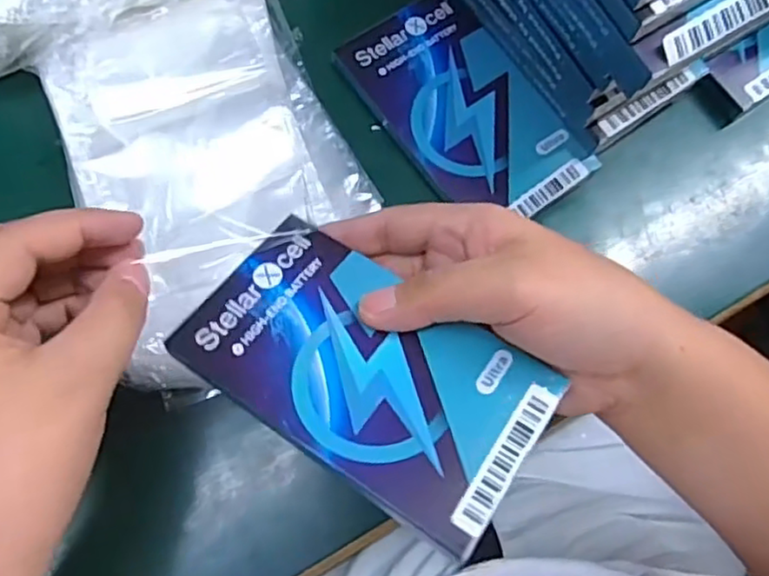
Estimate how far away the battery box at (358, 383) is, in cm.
25.1
